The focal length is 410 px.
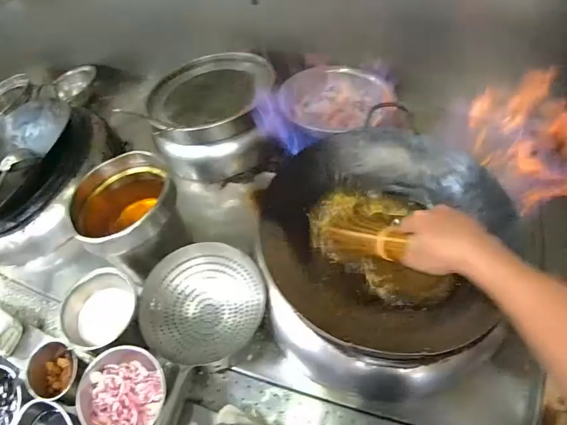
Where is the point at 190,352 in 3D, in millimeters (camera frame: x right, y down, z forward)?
(-171, 255, 699)

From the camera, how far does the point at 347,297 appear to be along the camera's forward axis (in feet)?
2.172

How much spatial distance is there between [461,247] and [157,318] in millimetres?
566

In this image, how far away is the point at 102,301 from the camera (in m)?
0.810

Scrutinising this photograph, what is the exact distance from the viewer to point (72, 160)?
3.246 ft

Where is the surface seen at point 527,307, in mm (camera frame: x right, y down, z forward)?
(243, 83, 340)

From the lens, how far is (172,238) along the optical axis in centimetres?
84.4

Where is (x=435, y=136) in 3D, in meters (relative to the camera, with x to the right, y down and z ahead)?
(0.309, -0.164, 0.778)

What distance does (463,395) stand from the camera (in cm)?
62.9

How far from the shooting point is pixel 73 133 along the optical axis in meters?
1.009

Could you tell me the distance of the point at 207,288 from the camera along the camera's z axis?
0.753 m

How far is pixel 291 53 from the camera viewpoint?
0.984 m

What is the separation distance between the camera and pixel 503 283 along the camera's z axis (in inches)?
14.09
